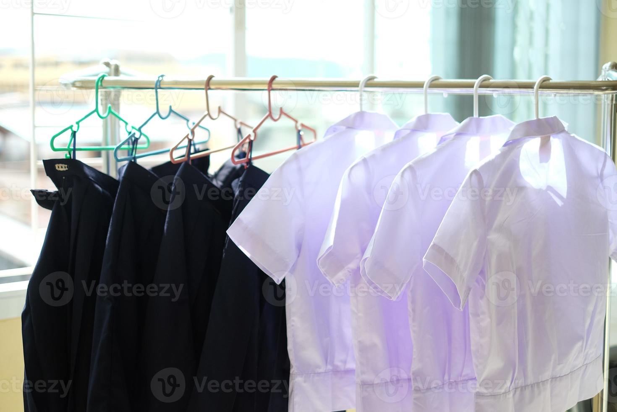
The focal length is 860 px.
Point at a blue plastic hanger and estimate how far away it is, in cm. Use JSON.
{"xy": [138, 133], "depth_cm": 173.3}
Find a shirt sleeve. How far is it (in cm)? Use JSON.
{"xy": [459, 243], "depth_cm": 142.4}
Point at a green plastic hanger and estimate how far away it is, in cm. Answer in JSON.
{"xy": [100, 116], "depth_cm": 173.1}
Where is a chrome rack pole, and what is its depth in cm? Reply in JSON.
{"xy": [110, 120], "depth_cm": 185.0}
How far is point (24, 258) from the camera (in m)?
2.105
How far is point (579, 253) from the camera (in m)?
1.554
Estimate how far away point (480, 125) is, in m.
1.539
